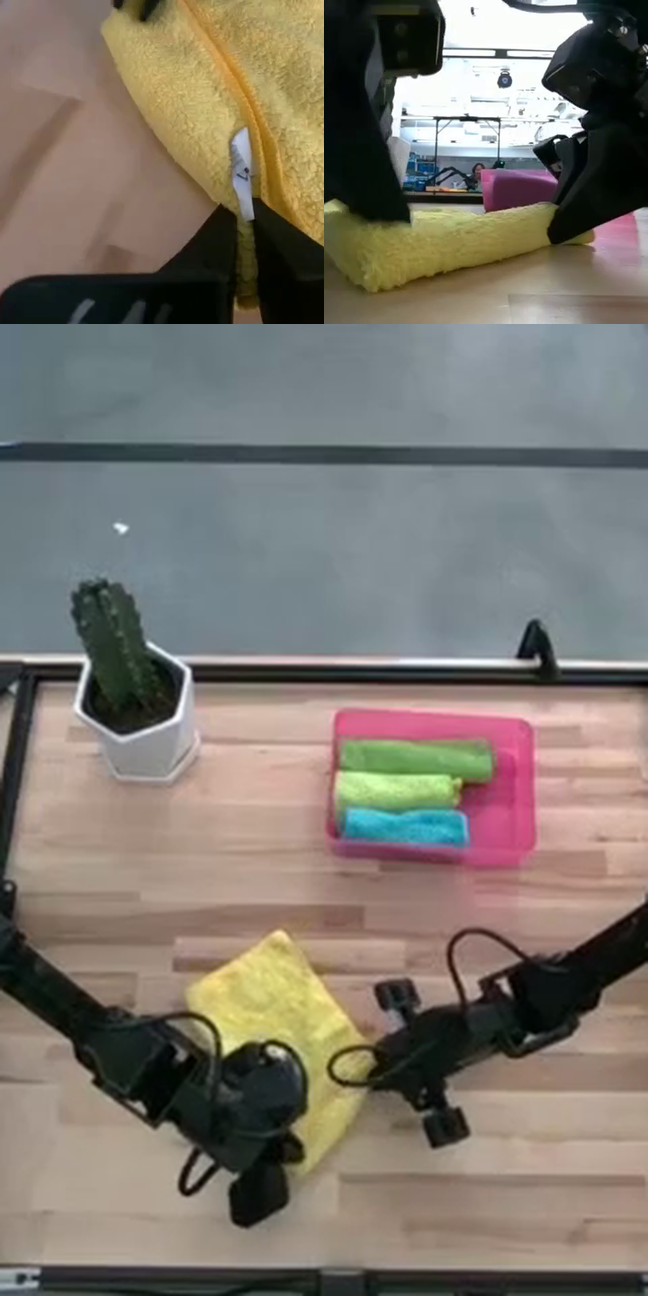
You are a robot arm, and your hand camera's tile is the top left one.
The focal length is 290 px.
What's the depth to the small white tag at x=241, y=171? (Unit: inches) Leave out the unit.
4.1
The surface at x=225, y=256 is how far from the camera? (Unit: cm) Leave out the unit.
6.3
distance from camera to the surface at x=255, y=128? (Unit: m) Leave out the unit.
0.113
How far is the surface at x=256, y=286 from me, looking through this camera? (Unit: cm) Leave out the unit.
8.1
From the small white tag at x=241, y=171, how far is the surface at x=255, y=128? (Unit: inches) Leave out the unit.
0.8
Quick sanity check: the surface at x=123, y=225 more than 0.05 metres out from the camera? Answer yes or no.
yes
